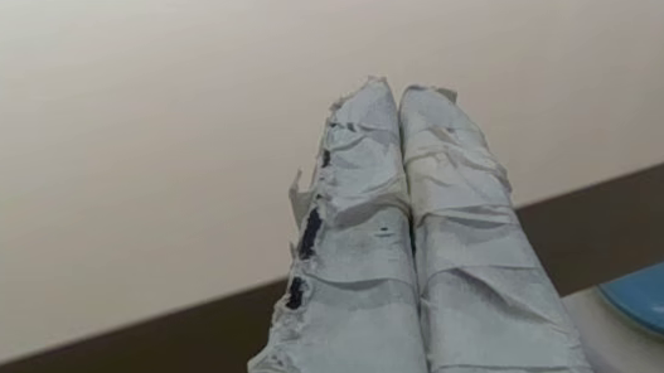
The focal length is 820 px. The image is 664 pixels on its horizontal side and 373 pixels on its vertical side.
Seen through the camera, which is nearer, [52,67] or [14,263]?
[14,263]

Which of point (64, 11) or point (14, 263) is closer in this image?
point (14, 263)

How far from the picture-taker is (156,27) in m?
0.43

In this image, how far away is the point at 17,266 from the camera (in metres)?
0.31

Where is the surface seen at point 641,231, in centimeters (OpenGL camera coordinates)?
(15.4, -2.2, -41.1)

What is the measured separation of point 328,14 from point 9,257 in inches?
8.50

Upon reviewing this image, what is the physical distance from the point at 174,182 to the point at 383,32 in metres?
0.15

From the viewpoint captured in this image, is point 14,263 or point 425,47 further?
point 425,47

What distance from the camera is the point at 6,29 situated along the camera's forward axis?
0.42m

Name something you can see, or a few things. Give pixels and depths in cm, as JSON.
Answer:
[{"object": "counter", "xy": [24, 114], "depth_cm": 37.7}]

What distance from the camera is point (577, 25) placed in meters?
0.45

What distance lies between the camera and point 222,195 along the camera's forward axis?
0.34 metres

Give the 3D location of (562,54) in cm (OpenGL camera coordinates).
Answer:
(12.1, 6.9, -43.0)

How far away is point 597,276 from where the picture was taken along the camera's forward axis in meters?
0.43

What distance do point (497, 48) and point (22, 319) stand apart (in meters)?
0.27

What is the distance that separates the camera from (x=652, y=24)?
0.45 metres

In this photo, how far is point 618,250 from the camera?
1.359 ft
